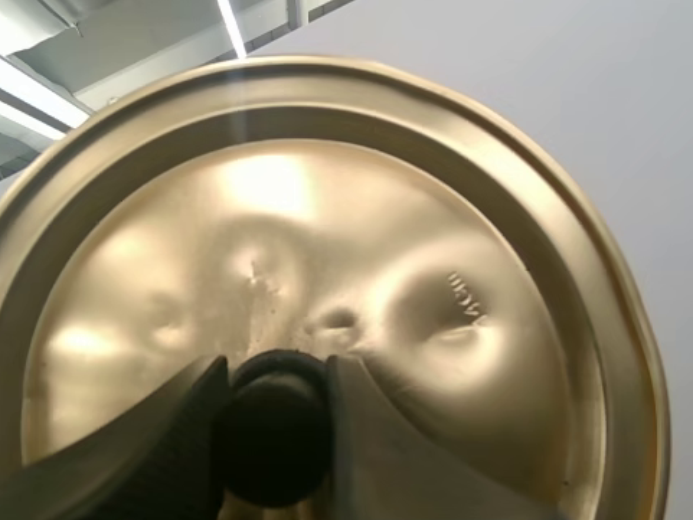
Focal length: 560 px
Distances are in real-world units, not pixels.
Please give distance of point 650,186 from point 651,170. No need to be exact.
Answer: 1cm.
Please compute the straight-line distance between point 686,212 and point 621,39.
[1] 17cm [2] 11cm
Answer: [2] 11cm
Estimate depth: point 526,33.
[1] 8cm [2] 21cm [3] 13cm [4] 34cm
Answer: [4] 34cm
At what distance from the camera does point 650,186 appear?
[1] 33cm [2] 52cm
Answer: [1] 33cm
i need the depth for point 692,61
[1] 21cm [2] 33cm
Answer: [2] 33cm
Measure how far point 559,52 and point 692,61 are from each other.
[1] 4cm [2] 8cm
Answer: [2] 8cm
